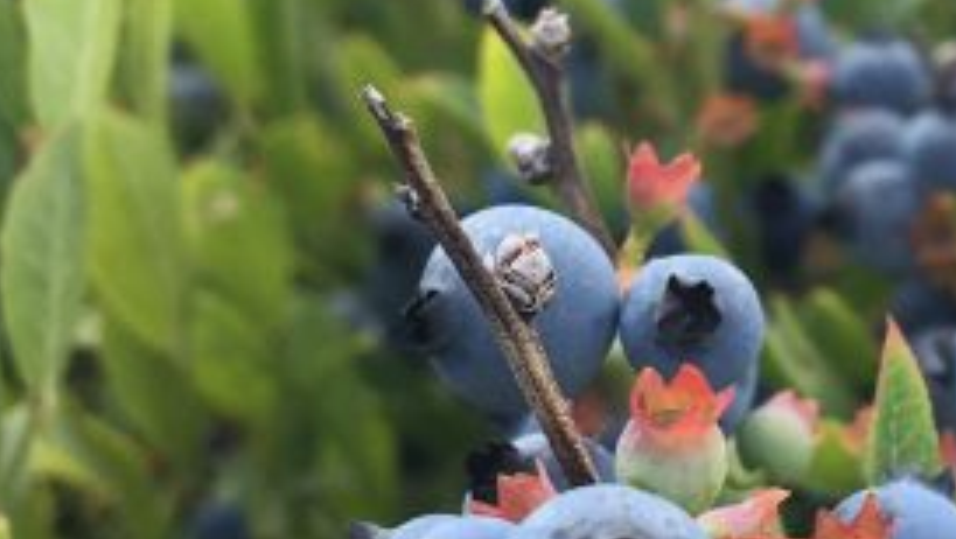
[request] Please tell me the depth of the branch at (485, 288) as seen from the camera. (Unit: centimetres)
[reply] Around 15 cm.
